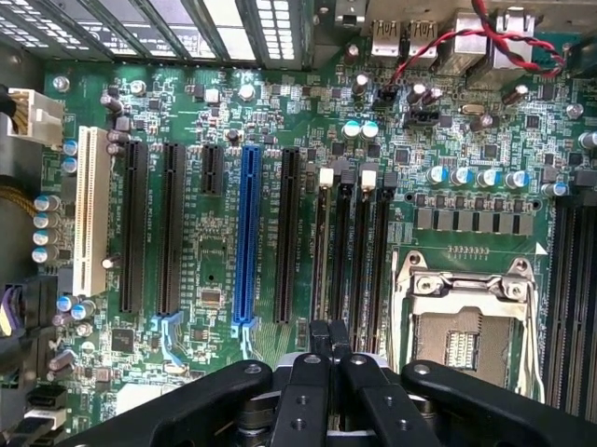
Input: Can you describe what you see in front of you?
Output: I see a green computer motherboard inside a metal case, with expansion slots, memory slots and a processor socket, and my black gripper at the bottom.
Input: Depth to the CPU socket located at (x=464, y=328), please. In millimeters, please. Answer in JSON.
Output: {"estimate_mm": 191}
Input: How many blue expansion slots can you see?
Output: One.
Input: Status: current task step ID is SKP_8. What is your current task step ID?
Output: SKP_8
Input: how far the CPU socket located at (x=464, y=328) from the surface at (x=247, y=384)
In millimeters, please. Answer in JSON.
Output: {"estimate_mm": 139}
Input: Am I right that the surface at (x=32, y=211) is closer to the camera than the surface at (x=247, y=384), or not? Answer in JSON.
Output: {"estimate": false}
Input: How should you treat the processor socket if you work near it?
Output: Avoid touching its delicate contacts.
